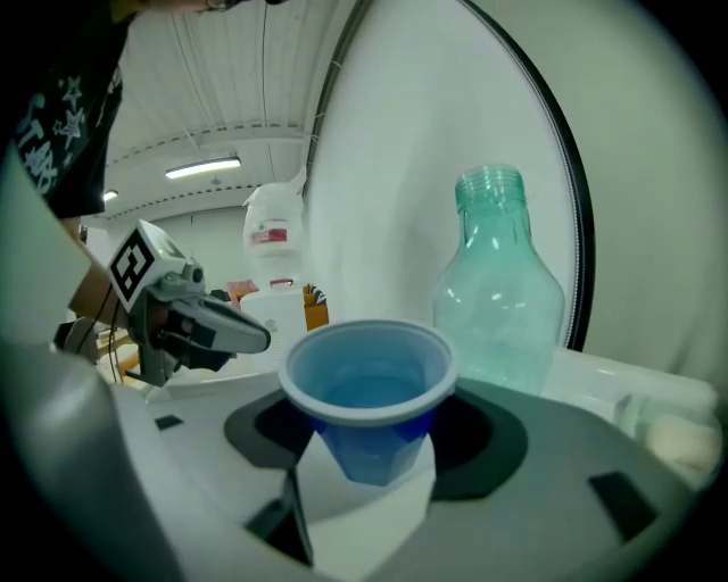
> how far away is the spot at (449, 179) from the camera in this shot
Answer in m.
around 0.287 m
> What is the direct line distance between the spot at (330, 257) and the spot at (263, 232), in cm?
around 79.2 cm
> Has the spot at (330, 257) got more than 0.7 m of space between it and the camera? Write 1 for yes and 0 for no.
1
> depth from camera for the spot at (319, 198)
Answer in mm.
around 1875 mm
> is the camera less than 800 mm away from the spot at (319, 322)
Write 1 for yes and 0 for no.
0
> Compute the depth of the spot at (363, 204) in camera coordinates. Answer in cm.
around 68.9 cm
